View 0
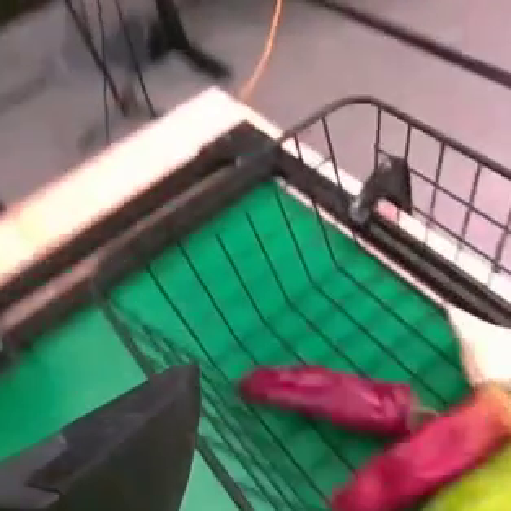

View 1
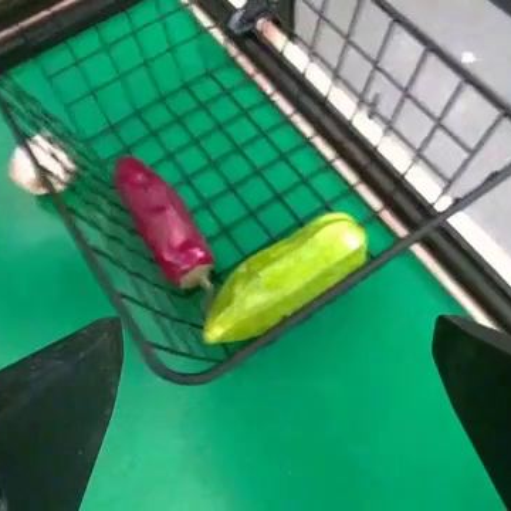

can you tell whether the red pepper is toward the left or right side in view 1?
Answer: left
